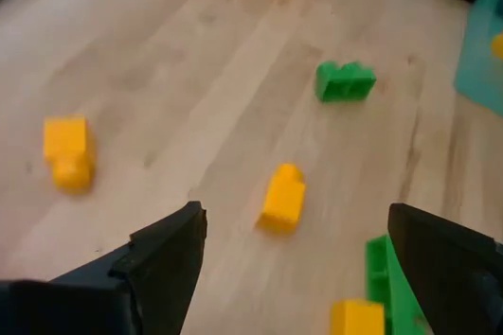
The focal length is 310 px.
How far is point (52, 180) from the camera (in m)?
0.266
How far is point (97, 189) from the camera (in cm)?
27.0
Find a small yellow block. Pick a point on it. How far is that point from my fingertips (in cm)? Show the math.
Where the fingertips would meet: at (296, 221), depth ≈ 11.0 cm
Small yellow block: at (356, 314), depth ≈ 23.2 cm
Ahead = object depth − fingertip depth = 23.2 − 11.0 = 12.2 cm
Right of the fingertips ≈ 5.8 cm
Down from the fingertips ≈ 9.3 cm
Total distance = √(ahead² + right² + down²) = √(12.2² + 5.8² + 9.3²) = 16.4 cm
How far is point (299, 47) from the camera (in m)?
0.408
